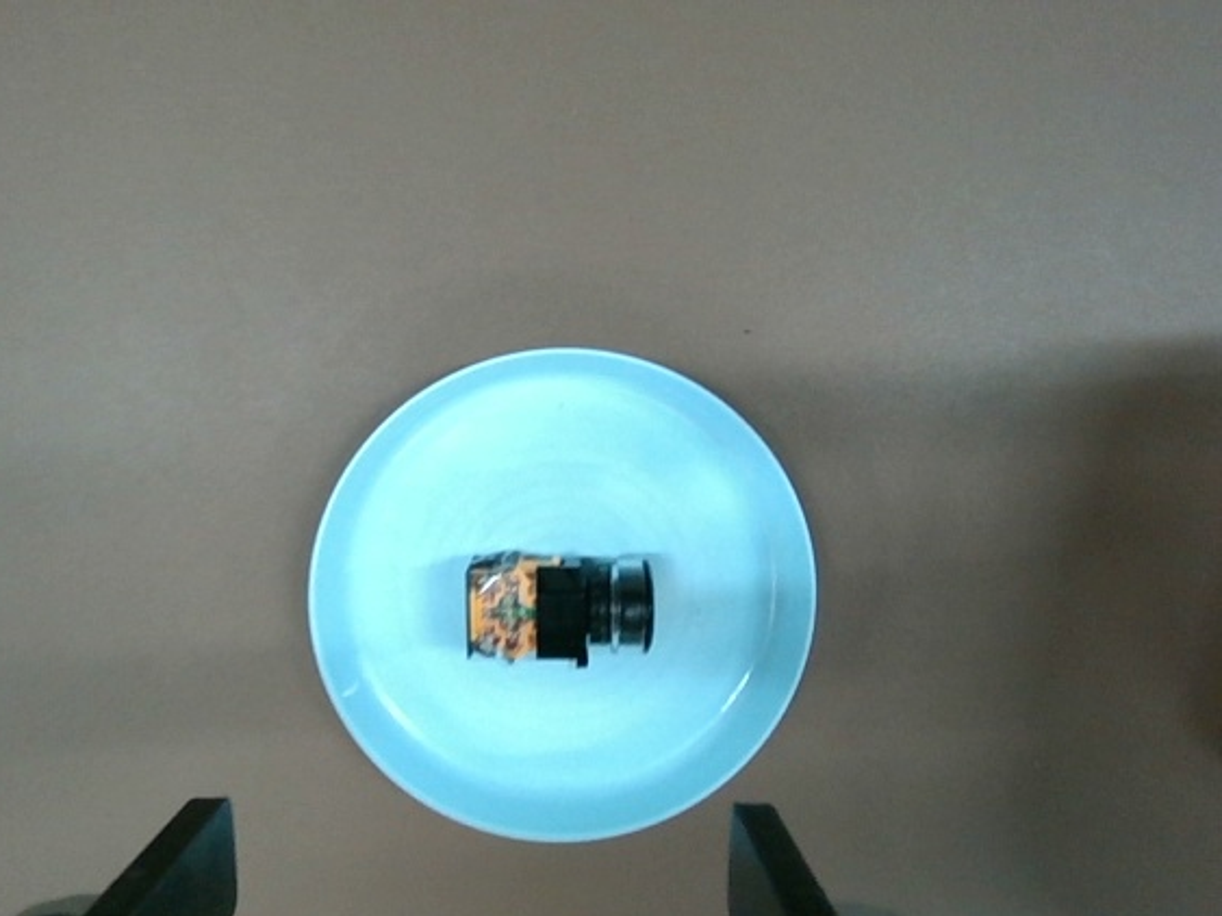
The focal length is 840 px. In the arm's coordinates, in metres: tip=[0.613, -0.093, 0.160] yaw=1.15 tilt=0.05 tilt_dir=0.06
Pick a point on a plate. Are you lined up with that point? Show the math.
Plate: at (485, 443)
Spot straight below the gripper: (497, 655)
Offset right in the picture ≈ -0.004 m
Offset up in the picture ≈ 0.074 m
Picture right, in the arm's axes = (cos(yaw), sin(yaw)) = (cos(1.15), sin(1.15)) = (0.408, 0.913)
Picture up, in the arm's axes = (-sin(yaw), cos(yaw)) = (-0.913, 0.408)
Move = offset right * picture right + offset up * picture up = -0.004 * (0.408, 0.913) + 0.074 * (-0.913, 0.408) = (-0.069, 0.027) m
New position = tip + move = (0.613, -0.093) + (-0.069, 0.027) = (0.544, -0.066) m
Distance to move = sqrt((-0.069)^2 + 0.027^2) = 0.074 m
Lined up (within 0.02 m)? 0.074 >= 0.02, so no
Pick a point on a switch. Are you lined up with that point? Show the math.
Switch: at (558, 611)
Spot straight below the gripper: (497, 655)
Offset right in the picture ≈ 0.022 m
Offset up in the picture ≈ 0.017 m
Picture right, in the arm's axes = (cos(yaw), sin(yaw)) = (cos(1.15), sin(1.15)) = (0.408, 0.913)
Picture up, in the arm's axes = (-sin(yaw), cos(yaw)) = (-0.913, 0.408)
Move = offset right * picture right + offset up * picture up = 0.022 * (0.408, 0.913) + 0.017 * (-0.913, 0.408) = (-0.007, 0.027) m
New position = tip + move = (0.613, -0.093) + (-0.007, 0.027) = (0.606, -0.066) m
Distance to move = sqrt((-0.007)^2 + 0.027^2) = 0.028 m
Lined up (within 0.02 m)? 0.028 >= 0.02, so no
